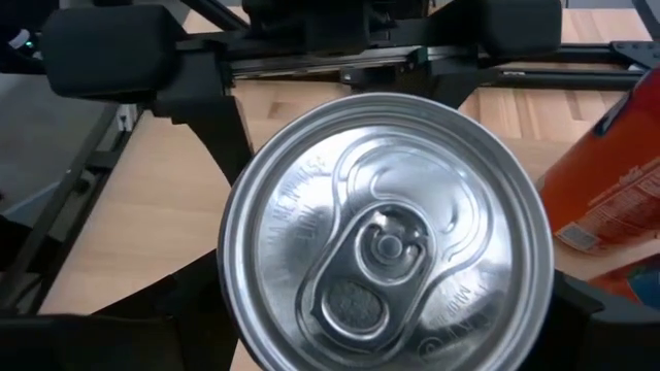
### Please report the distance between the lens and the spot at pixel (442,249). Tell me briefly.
Maybe 7.1cm.

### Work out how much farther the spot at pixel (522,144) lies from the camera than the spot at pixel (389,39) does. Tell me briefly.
by 12.5cm

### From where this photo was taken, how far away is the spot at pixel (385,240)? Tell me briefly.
Estimated at 7.0cm.

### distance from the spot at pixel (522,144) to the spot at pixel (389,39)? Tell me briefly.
Straight line: 18.4cm.

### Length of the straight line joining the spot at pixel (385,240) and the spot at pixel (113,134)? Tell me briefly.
They're about 52.5cm apart.

